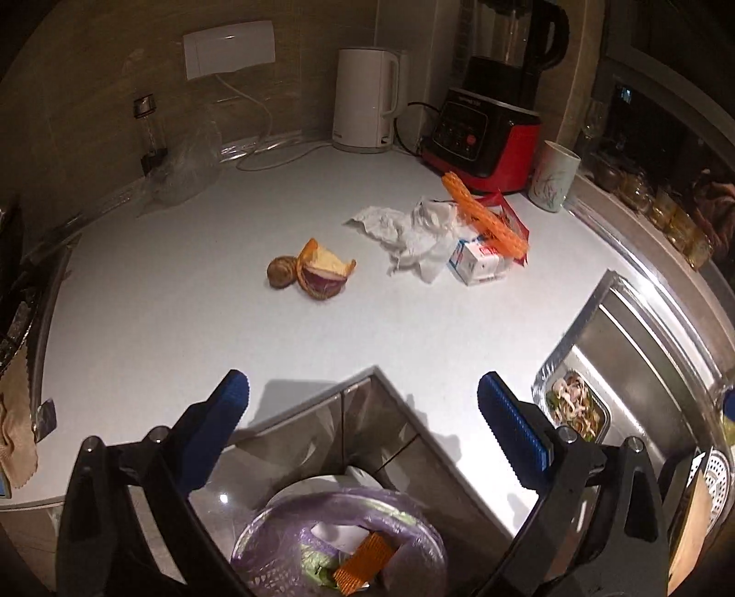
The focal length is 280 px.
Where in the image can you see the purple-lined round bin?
(340,547)

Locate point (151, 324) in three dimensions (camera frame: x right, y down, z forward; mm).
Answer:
(-237, 29, 253)

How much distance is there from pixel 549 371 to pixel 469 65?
1.773 feet

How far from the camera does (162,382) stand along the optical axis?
8.37 inches

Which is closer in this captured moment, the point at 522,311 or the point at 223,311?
the point at 223,311

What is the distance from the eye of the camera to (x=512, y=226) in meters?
0.363

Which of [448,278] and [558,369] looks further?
[448,278]

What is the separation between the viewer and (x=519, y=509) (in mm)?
157

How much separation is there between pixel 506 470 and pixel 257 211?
452 millimetres

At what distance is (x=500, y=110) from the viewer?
369 mm

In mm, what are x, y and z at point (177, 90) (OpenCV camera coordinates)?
(-371, -418, 355)

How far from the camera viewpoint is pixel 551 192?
17.51 inches

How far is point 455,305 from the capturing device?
0.298 meters

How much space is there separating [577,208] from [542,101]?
260mm

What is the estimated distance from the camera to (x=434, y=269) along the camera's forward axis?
1.012 ft

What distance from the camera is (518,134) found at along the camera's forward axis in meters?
0.395

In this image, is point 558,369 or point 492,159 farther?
point 492,159

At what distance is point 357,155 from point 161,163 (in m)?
0.414
